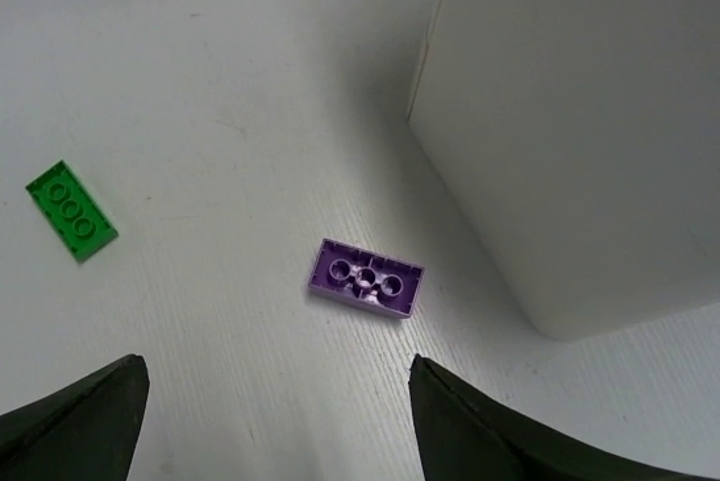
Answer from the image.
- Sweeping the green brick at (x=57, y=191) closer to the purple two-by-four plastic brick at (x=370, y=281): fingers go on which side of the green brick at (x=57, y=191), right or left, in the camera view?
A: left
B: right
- A: left
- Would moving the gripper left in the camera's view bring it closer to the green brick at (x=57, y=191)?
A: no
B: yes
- B: yes
